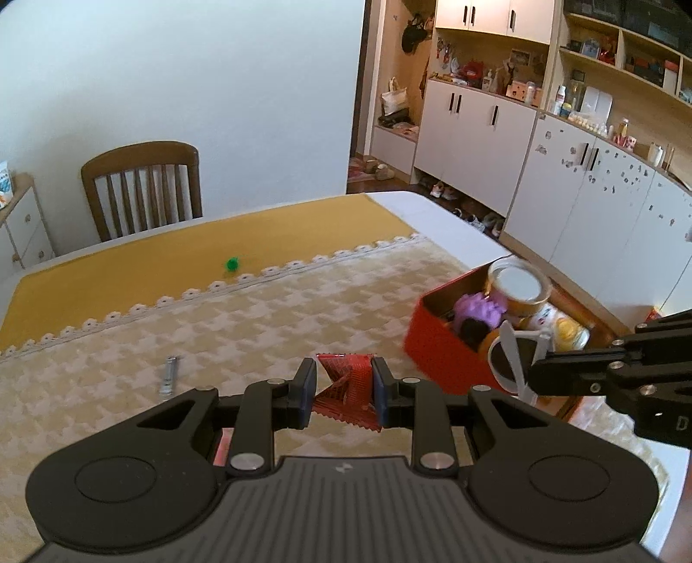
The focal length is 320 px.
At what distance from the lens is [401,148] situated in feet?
8.770

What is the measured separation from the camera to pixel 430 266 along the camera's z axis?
1.473ft

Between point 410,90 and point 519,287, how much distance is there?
2.990 metres

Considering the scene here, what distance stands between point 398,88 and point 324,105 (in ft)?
6.604

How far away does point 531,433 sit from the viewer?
6.3 cm

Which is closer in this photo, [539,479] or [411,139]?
[539,479]

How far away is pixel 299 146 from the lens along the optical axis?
1.187m

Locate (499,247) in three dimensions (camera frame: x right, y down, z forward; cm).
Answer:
(27.8, -7.2, 52.4)

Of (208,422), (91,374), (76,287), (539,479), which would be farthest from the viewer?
(76,287)

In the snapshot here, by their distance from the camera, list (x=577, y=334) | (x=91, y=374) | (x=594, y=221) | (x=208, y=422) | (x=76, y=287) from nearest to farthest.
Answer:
(x=208, y=422), (x=91, y=374), (x=577, y=334), (x=76, y=287), (x=594, y=221)

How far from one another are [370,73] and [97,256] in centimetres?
294.3

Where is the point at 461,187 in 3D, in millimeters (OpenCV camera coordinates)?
(895, -759, 2247)

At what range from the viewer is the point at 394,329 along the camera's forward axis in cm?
35.0

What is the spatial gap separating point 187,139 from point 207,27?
1.329 feet

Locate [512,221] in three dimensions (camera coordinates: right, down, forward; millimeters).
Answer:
(1146, -451, 1937)

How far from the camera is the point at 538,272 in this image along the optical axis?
32.5cm

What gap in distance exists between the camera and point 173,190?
939 mm

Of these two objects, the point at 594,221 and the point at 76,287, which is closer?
the point at 76,287

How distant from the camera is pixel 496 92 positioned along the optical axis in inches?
75.66

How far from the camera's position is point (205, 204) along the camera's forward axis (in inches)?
44.08

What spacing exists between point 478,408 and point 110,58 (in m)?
1.183

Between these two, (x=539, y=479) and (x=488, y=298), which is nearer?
(x=539, y=479)

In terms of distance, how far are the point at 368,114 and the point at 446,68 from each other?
919 millimetres
